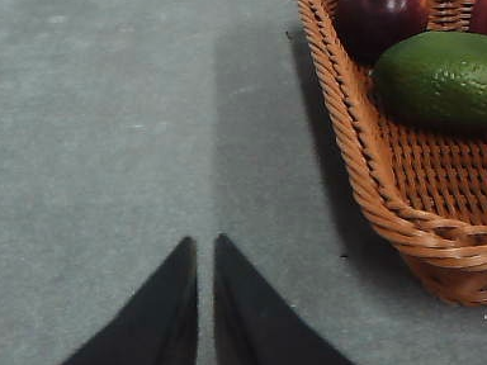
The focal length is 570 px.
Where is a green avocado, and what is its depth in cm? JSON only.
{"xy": [443, 81], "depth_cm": 29.6}
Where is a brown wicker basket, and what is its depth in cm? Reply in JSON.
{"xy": [438, 193], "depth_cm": 28.4}
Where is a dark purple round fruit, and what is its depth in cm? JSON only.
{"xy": [383, 3], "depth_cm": 36.7}
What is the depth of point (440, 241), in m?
0.196
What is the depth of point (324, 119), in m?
0.367
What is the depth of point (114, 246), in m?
0.285
